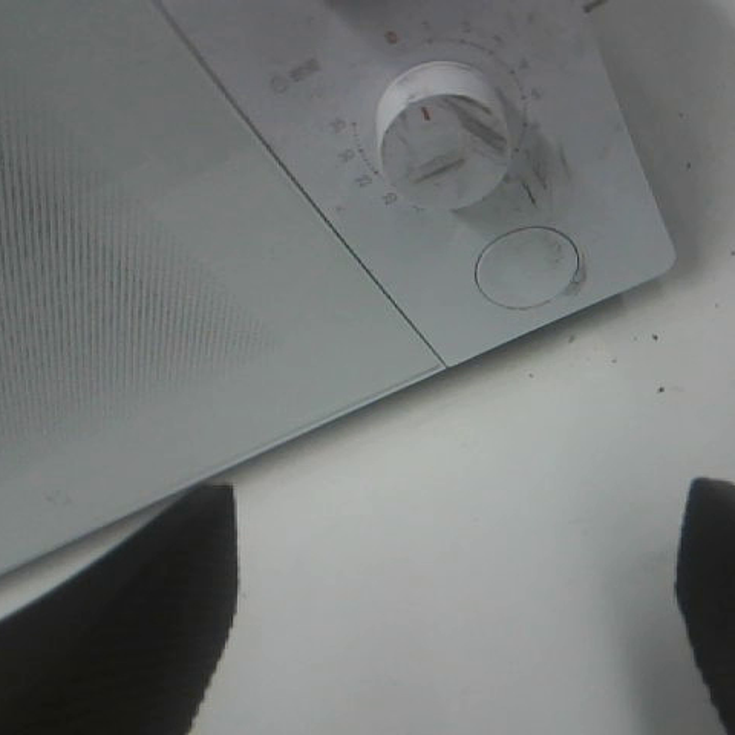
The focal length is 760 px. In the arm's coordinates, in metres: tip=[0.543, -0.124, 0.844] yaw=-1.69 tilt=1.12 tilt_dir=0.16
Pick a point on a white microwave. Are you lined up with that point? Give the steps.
White microwave: pixel (254, 213)
Where the gripper would land if it went straight down: (671, 704)
Error right in the picture ≈ -0.074 m
Error up in the picture ≈ 0.125 m
Picture right, in the arm's axes = (cos(yaw), sin(yaw)) = (cos(-1.69), sin(-1.69)) = (-0.119, -0.993)
Picture up, in the arm's axes = (-sin(yaw), cos(yaw)) = (0.993, -0.119)
Move = error right × picture right + error up × picture up = -0.074 × (-0.119, -0.993) + 0.125 × (0.993, -0.119) = (0.133, 0.059) m
New position = tip + move = (0.543, -0.124) + (0.133, 0.059) = (0.676, -0.065) m
Distance to move = √(0.133² + 0.059²) = 0.145 m
Lined up (within 0.02 m)? 0.145 ≥ 0.02, so no
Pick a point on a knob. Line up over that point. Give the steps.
Knob: pixel (443, 129)
Where the gripper would land if it went straight down: (671, 704)
Error right in the picture ≈ -0.007 m
Error up in the picture ≈ 0.119 m
Picture right, in the arm's axes = (cos(yaw), sin(yaw)) = (cos(-1.69), sin(-1.69)) = (-0.119, -0.993)
Picture up, in the arm's axes = (-sin(yaw), cos(yaw)) = (0.993, -0.119)
Move = error right × picture right + error up × picture up = -0.007 × (-0.119, -0.993) + 0.119 × (0.993, -0.119) = (0.119, -0.007) m
New position = tip + move = (0.543, -0.124) + (0.119, -0.007) = (0.662, -0.131) m
Distance to move = √(0.119² + (-0.007)²) = 0.119 m
Lined up to begin with (within 0.02 m)? 0.119 ≥ 0.02, so no
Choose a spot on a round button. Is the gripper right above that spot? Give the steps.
Round button: pixel (527, 267)
Where the gripper would land if it went straight down: (671, 704)
Error right in the picture ≈ -0.014 m
Error up in the picture ≈ 0.130 m
Picture right, in the arm's axes = (cos(yaw), sin(yaw)) = (cos(-1.69), sin(-1.69)) = (-0.119, -0.993)
Picture up, in the arm's axes = (-sin(yaw), cos(yaw)) = (0.993, -0.119)
Move = error right × picture right + error up × picture up = -0.014 × (-0.119, -0.993) + 0.130 × (0.993, -0.119) = (0.131, -0.002) m
New position = tip + move = (0.543, -0.124) + (0.131, -0.002) = (0.674, -0.126) m
Distance to move = √(0.131² + (-0.002)²) = 0.131 m
Lined up (within 0.02 m)? 0.131 ≥ 0.02, so no
